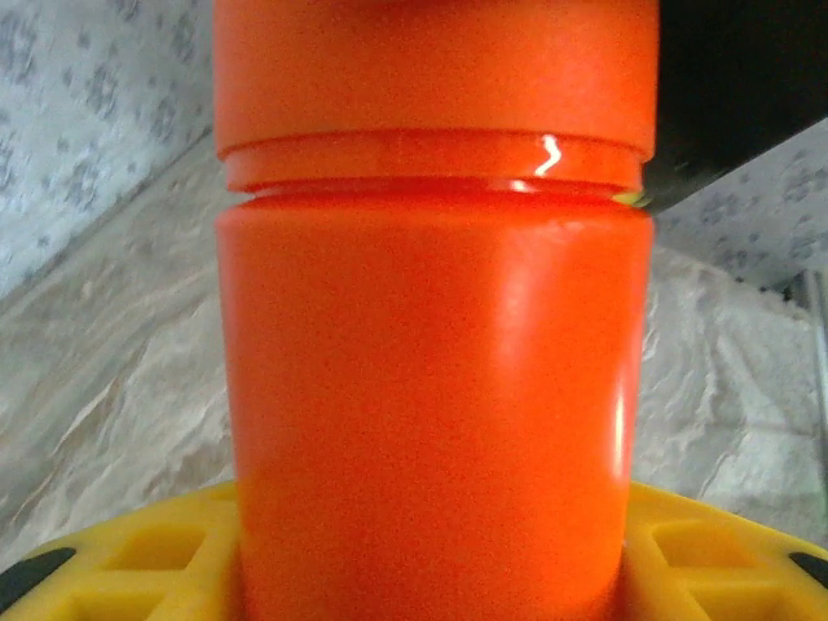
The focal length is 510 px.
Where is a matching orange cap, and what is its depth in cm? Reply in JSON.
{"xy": [434, 66], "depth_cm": 4.8}
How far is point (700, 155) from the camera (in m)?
0.104
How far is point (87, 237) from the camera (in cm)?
48.1
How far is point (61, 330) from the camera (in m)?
0.419
